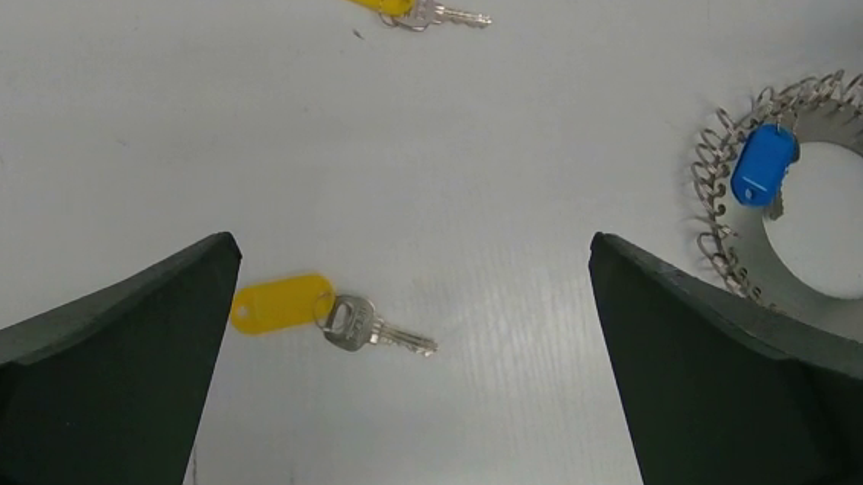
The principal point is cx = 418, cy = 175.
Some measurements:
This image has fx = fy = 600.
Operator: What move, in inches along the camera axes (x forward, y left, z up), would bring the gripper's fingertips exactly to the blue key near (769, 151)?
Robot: (6.6, -7.5, 1.2)
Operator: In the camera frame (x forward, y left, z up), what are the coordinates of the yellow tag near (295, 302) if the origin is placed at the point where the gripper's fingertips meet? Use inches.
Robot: (5.0, 2.2, -1.6)
